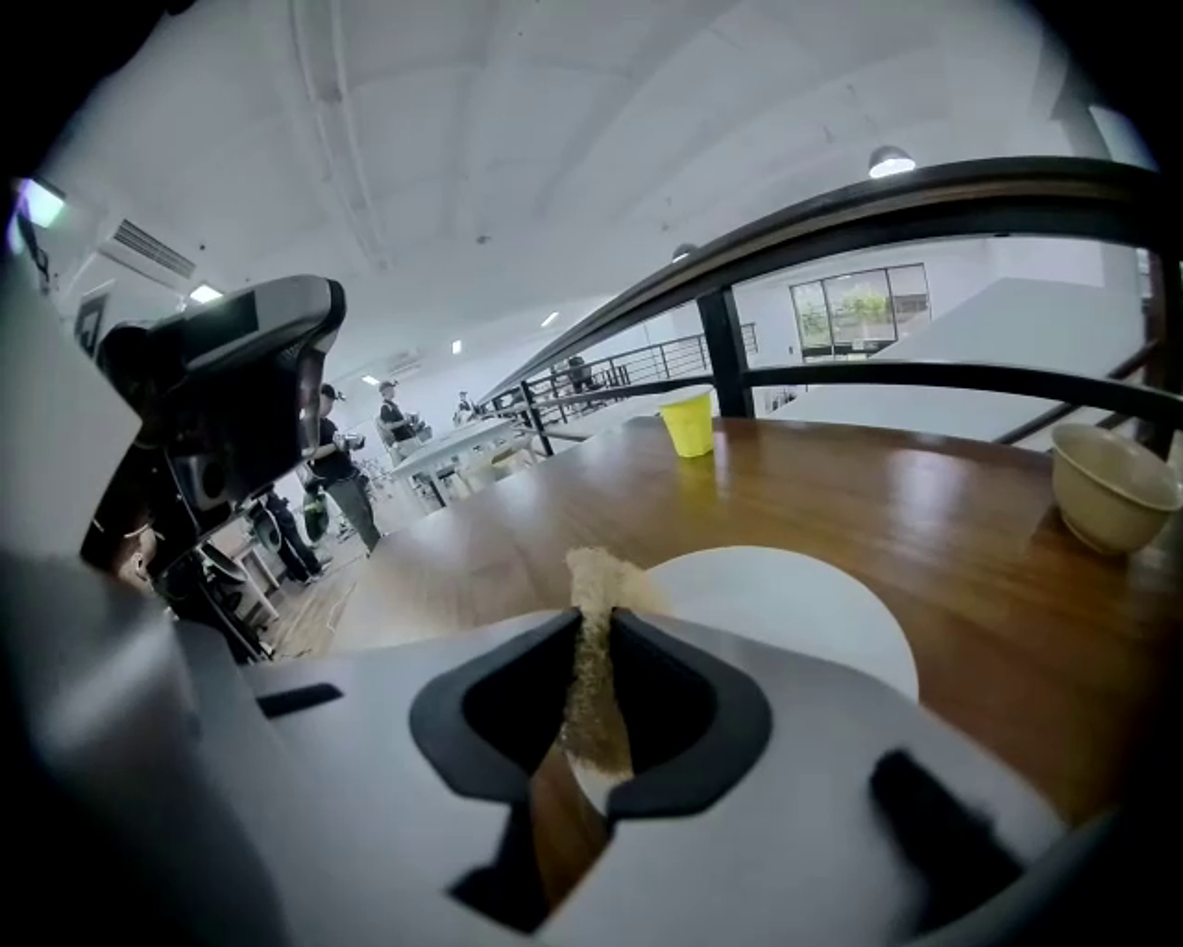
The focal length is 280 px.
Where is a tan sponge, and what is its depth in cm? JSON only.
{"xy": [590, 581], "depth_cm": 11.3}
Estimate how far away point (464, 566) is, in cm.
26.7
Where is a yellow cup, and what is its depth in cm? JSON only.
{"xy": [688, 422], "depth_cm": 31.9}
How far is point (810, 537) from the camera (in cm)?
15.7
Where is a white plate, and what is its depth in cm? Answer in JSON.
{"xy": [797, 620], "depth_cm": 10.7}
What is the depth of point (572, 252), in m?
3.463
